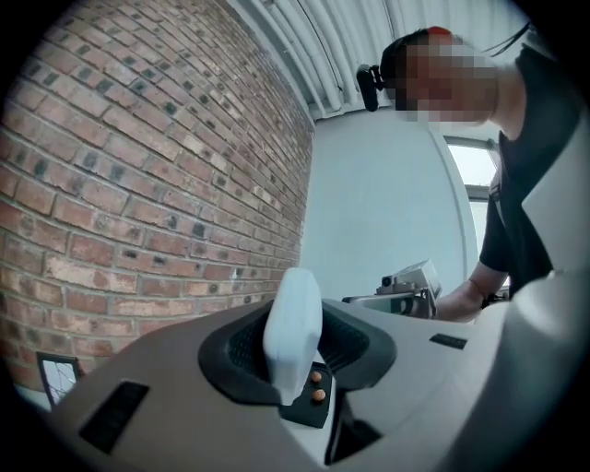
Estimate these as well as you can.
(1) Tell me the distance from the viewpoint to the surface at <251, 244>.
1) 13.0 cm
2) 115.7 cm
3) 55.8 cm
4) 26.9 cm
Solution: 3)
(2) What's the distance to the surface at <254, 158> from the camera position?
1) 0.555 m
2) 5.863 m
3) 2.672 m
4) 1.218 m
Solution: 1)
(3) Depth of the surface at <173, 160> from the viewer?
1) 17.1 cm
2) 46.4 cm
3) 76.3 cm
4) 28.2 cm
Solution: 4)
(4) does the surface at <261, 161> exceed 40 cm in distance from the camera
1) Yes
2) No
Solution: 1)
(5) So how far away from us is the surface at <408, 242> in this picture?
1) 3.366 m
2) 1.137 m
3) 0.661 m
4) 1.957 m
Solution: 3)
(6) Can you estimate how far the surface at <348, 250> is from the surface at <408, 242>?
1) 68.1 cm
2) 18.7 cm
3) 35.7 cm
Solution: 3)
